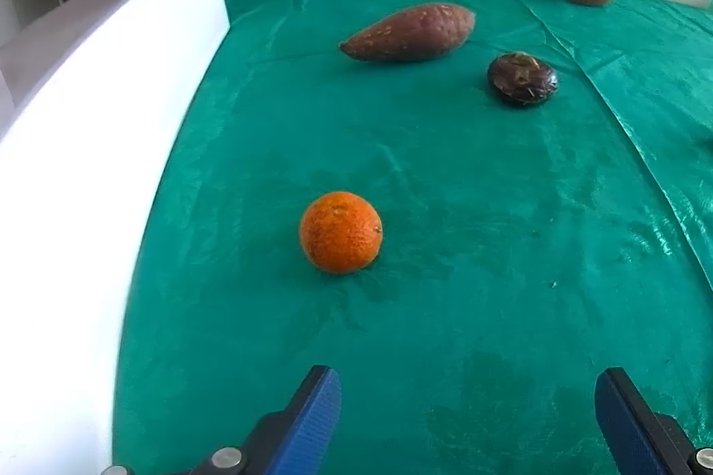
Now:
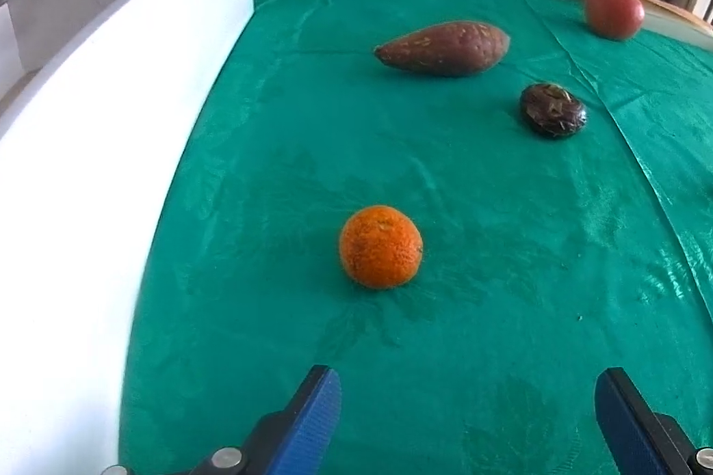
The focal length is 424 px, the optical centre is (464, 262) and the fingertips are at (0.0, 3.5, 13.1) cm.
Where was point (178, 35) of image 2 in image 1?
[147, 60]
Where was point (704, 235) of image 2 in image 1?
[694, 188]
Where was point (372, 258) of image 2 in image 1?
[328, 242]
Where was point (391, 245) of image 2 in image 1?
[344, 228]
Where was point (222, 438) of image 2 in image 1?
[199, 435]
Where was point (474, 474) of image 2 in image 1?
[441, 454]
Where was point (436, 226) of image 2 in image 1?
[402, 208]
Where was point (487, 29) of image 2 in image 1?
[449, 8]
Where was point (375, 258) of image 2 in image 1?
[330, 243]
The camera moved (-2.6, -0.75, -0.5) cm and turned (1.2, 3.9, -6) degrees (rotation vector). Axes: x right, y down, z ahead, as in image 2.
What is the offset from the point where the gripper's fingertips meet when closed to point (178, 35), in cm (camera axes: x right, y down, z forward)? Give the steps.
Same point in image 1: (147, 60)
Lens distortion: too large to triangulate
Depth by eye ≈ 16.5 cm
Right of the camera ≈ -15.5 cm
Down from the camera ≈ -12.3 cm
Offset = (right, down, depth) − fingertips = (-15.5, -12.3, 16.5) − (0.0, 3.5, 13.1) = (-15.5, -15.8, 3.4) cm
Between the fingers? no
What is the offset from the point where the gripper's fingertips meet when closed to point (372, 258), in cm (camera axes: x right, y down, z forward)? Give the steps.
Same point in image 1: (328, 242)
Lens distortion: small
Corrected for the turn = (328, 242) rotated by (-1.2, -3.9, 6) degrees = (298, 235)
Disparity in x = 298 − 372 = -74 px
Pixels from centre = 298 − 464 = -166 px
Depth = (focal length × move right − pixels from centre × move ahead) / disparity = (424 × (-2.6) − (-166) × (-0.5)) / (-74) = (-1102.4 − 83) / (-74) = -1185.4 / (-74) = 16.0 cm
Right of the camera = (x − centre x) × depth / focal length = (372 − 464) × 16.0 / 424 = -3.5 cm
Down from the camera = (y − centre y) × depth / focal length = (258 − 262) × 16.0 / 424 = -0.2 cm
Offset = (right, down, depth) − fingertips = (-3.5, -0.2, 16.0) − (0.0, 3.5, 13.1) = (-3.5, -3.7, 2.9) cm
Between the fingers? no
